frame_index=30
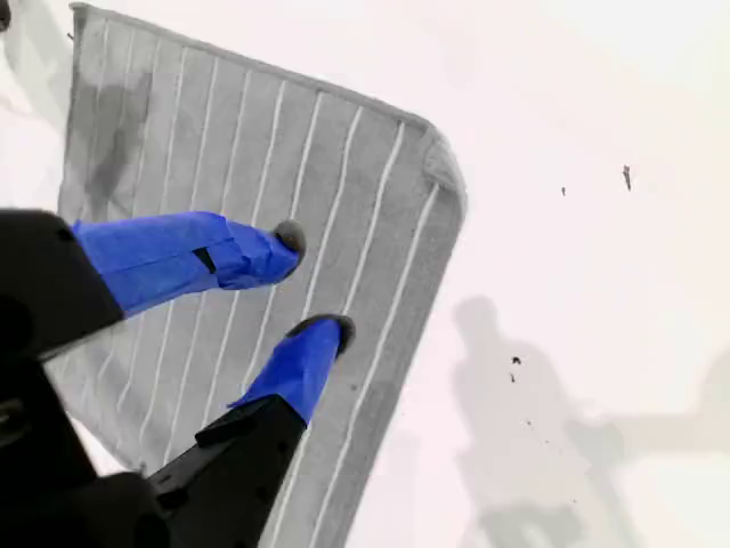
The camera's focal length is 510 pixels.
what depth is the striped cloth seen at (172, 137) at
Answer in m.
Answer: About 0.309 m.
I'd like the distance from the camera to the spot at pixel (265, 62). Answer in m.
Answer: About 0.273 m.
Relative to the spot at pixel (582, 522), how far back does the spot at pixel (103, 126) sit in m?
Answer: About 0.129 m.
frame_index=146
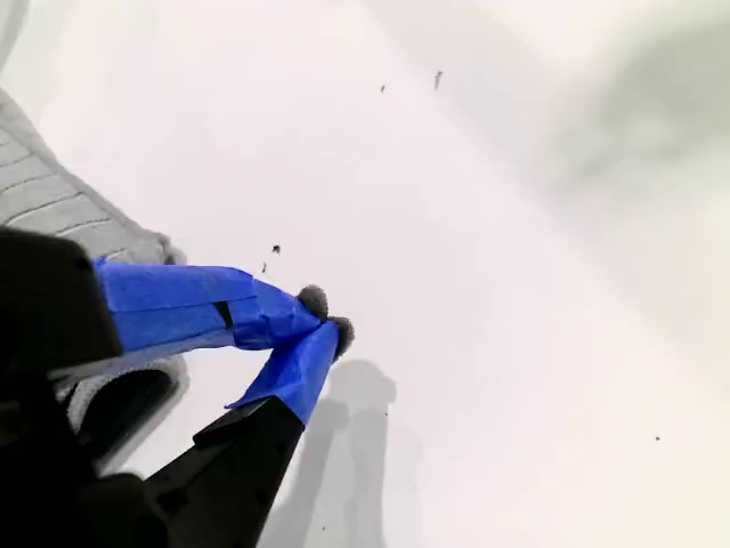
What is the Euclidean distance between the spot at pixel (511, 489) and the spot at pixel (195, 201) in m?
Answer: About 0.156 m.
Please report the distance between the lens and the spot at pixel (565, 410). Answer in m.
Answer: About 0.144 m.
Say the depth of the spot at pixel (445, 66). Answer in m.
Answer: About 0.196 m.
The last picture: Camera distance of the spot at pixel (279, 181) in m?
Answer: About 0.201 m.
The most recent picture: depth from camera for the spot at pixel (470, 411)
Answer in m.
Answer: About 0.152 m.
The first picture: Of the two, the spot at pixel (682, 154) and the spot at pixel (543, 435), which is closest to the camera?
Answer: The spot at pixel (682, 154).
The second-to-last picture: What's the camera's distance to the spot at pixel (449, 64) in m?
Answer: About 0.223 m.
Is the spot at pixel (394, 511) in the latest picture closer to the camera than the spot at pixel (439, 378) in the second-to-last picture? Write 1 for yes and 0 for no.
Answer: 1
